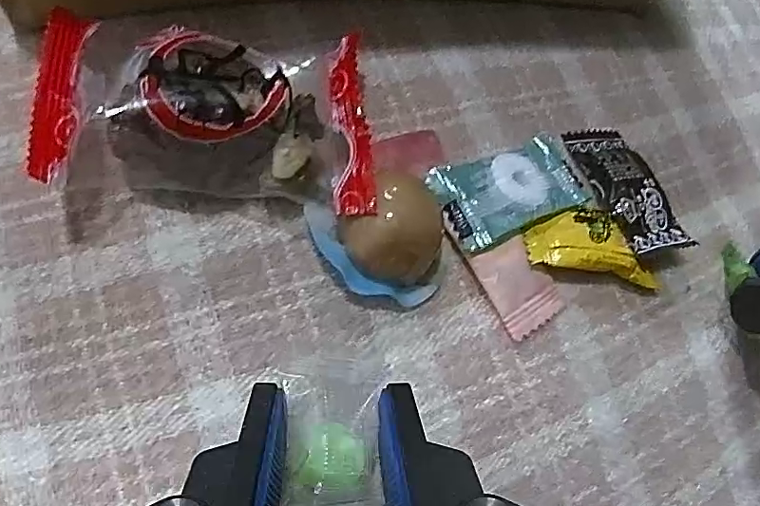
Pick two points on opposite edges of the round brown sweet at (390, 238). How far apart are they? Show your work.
Real size ~ 2.6 cm
Edge pixels: (363, 272), (429, 191)
Size in the image = sqrt((429 - 363)**2 + (272 - 191)**2) = 104 px
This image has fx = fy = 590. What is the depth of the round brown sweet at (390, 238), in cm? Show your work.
Distance from the camera = focal length * real size / size in the image = 590 * 2.6 / 104 = 14.8 cm
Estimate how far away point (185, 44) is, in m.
0.128
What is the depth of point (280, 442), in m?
0.107
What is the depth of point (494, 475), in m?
0.135
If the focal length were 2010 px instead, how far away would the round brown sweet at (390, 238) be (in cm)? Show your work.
Distance from the camera = focal length * real size / size in the image = 2010 * 2.6 / 104 = 50.2 cm
